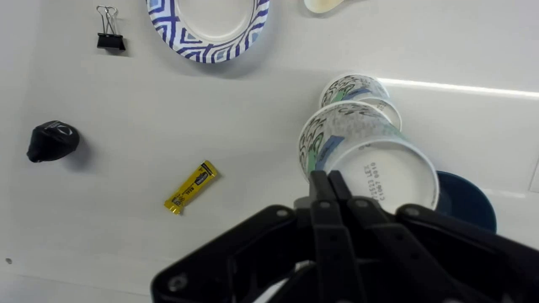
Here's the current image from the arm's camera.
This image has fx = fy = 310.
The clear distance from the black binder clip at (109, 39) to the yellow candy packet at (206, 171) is 19.0 cm.
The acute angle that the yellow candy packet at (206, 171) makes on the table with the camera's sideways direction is 46°.
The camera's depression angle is 70°.
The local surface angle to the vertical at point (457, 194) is 19°.
